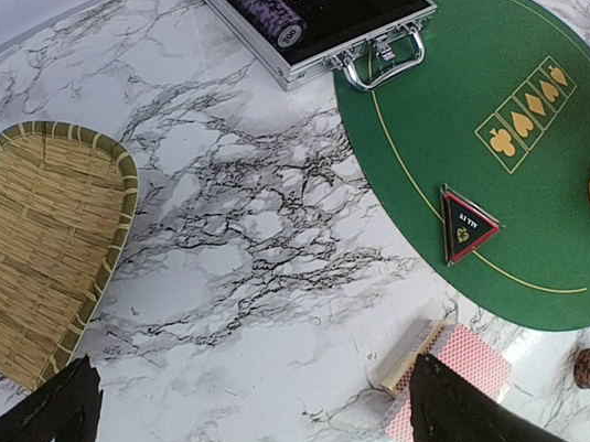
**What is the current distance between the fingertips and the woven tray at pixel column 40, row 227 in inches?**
Distance is 10.1 inches.

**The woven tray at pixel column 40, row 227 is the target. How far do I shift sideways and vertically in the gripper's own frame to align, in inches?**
It's 7.0 inches to the left and 2.2 inches down in the gripper's frame.

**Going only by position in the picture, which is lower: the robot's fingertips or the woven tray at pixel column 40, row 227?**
In the picture, the robot's fingertips appear lower than the woven tray at pixel column 40, row 227.

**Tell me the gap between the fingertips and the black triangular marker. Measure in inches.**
It's 10.2 inches.

